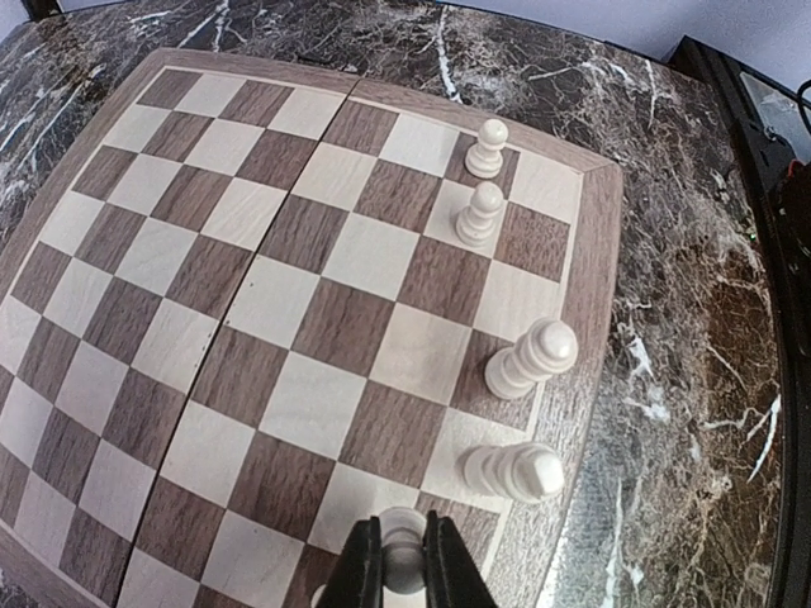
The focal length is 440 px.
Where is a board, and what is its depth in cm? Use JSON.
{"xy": [251, 322], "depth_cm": 15.5}
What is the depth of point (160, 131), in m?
0.188
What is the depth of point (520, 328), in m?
0.160
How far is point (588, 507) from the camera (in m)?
0.159
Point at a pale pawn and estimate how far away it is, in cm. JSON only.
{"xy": [545, 354], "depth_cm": 10.9}
